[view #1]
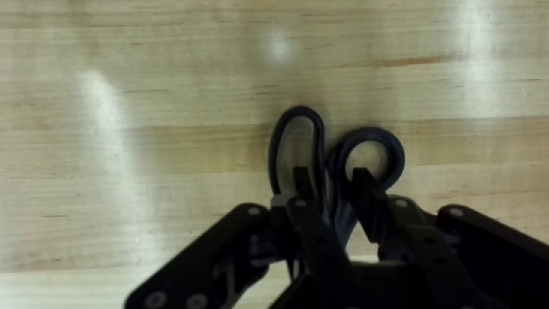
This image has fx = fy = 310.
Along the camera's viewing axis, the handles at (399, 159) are 174 mm out.
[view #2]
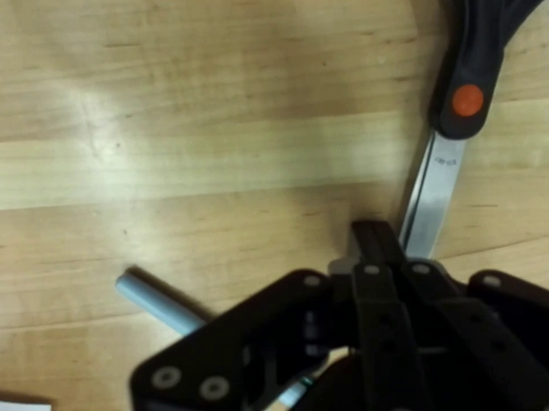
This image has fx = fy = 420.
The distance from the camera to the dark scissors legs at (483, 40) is 140 mm.
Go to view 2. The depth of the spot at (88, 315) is 183 mm.
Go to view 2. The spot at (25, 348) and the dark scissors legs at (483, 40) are 220 mm apart.
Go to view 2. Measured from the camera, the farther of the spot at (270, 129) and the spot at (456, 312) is the spot at (270, 129).
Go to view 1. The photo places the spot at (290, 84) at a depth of 170 mm.
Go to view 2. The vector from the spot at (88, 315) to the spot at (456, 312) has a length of 151 mm.
